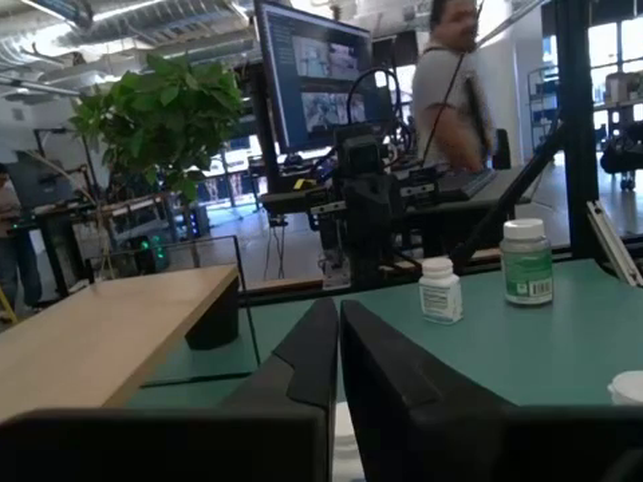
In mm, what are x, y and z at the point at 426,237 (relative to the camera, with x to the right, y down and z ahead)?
(292, -9, 1233)

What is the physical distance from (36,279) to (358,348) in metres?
4.33

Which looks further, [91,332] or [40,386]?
[91,332]

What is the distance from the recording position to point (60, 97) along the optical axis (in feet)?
14.27

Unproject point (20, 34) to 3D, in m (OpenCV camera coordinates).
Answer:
(-2.659, -1.829, 3.674)

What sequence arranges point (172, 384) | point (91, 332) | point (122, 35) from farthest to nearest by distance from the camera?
1. point (122, 35)
2. point (172, 384)
3. point (91, 332)

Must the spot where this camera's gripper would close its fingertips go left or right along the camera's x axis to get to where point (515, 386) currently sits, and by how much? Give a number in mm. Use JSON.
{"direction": "right", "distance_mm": 187}

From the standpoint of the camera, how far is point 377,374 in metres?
0.07

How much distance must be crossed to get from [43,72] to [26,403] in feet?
16.72

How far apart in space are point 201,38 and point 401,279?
420.0 centimetres

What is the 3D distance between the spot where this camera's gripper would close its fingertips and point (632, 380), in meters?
0.27

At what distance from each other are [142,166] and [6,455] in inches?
23.16

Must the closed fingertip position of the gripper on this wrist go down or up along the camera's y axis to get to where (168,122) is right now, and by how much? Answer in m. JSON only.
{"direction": "up", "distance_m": 0.170}

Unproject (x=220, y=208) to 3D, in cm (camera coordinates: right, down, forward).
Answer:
(-84.1, -27.0, 355.4)

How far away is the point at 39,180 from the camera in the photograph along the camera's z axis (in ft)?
11.72

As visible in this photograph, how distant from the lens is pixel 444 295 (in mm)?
593

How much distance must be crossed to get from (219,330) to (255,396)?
0.62 metres

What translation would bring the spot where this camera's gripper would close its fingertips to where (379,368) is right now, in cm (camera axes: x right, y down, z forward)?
(0.5, 0.0, -4.0)

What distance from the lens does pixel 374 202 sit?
0.59 metres

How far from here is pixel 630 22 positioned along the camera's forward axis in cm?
364.4

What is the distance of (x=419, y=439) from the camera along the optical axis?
0.178 feet

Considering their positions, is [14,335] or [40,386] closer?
[40,386]

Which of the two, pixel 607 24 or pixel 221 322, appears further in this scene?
pixel 607 24

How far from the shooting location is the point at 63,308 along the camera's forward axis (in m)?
0.45

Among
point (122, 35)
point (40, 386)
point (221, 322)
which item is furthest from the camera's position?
point (122, 35)

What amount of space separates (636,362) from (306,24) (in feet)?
3.94

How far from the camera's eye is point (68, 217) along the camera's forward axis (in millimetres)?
3575
